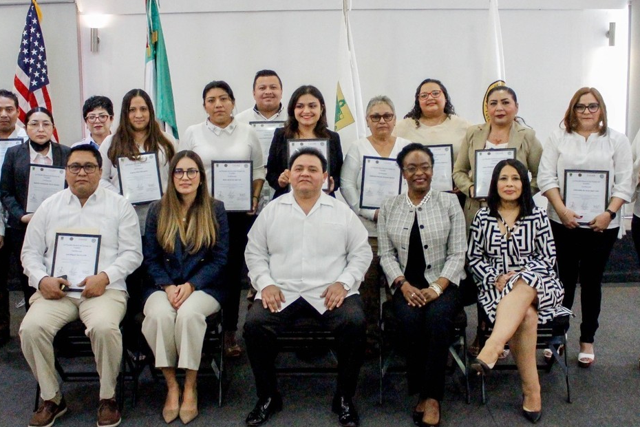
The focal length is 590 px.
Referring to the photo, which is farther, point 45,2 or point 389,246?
point 45,2

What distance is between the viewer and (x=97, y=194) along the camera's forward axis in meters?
3.15

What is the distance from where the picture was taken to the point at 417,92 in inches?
151

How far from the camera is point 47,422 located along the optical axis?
292cm

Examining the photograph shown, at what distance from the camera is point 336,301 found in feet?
9.61

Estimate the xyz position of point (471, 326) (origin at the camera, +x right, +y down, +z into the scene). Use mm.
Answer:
(1111, 826, 4334)

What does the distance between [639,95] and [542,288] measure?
360 centimetres

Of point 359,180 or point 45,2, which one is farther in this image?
point 45,2

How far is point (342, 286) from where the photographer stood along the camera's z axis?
9.73 ft

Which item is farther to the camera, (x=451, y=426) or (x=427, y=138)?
(x=427, y=138)

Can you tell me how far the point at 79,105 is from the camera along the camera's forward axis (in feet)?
19.0

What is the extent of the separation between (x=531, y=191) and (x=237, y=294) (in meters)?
1.83

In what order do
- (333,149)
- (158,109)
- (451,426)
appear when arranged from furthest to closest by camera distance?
1. (158,109)
2. (333,149)
3. (451,426)

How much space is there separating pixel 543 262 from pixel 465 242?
41 centimetres

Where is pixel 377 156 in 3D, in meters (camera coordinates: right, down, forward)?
(0.34, -0.34, 3.49)

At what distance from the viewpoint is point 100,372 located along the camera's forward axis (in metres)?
2.95

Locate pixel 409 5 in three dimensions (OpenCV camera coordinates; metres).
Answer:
(0.86, -2.01, 5.61)

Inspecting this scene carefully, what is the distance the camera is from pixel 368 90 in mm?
5774

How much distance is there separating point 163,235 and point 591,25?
4725 mm

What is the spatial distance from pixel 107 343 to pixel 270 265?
0.89 m

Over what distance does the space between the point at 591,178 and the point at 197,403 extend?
2.52 m

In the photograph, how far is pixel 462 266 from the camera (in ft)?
10.3

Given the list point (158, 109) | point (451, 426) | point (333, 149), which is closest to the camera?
point (451, 426)
